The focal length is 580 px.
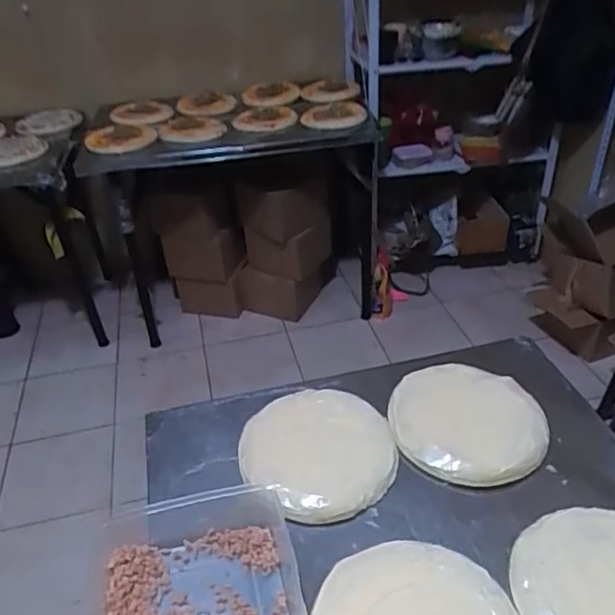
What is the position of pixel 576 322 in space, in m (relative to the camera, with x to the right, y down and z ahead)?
(0.852, 0.049, 1.842)

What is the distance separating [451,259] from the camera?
234.7 cm

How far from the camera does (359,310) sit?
209.8cm

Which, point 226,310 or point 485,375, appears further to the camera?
point 226,310

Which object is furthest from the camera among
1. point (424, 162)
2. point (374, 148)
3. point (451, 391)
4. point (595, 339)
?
point (424, 162)

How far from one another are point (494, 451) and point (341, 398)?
20.6 centimetres

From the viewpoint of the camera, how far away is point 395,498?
70.5cm

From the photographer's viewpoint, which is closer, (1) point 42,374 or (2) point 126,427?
(2) point 126,427

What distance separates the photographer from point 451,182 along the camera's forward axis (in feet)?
7.102

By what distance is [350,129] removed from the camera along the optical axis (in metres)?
1.749

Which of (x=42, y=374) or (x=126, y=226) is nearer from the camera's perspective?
(x=126, y=226)

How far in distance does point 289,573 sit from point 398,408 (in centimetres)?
27.3

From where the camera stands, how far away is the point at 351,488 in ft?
2.285

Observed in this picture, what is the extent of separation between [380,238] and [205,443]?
4.743ft

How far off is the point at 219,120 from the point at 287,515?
54.56 inches

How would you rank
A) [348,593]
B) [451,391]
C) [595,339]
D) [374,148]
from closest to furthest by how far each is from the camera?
[348,593], [451,391], [374,148], [595,339]

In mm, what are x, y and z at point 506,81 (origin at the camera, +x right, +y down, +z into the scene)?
(657, -746, 1926)

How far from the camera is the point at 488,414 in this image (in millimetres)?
751

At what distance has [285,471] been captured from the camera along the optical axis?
0.712 m

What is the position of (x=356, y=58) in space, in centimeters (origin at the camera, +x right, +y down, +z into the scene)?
(15.8, -81.1, 189.7)

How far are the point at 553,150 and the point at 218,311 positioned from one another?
4.465 ft

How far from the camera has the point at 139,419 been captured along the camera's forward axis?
1.794m

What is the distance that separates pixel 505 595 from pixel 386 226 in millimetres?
1832
